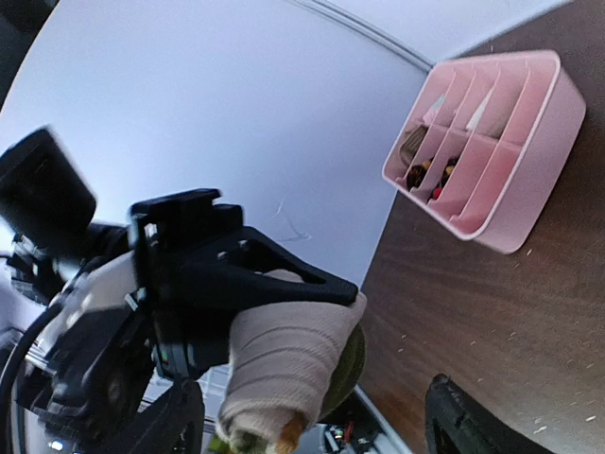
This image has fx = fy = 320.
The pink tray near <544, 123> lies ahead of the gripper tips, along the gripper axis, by 0.21m.
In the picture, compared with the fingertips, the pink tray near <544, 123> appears higher.
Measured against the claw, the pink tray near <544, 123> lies right.
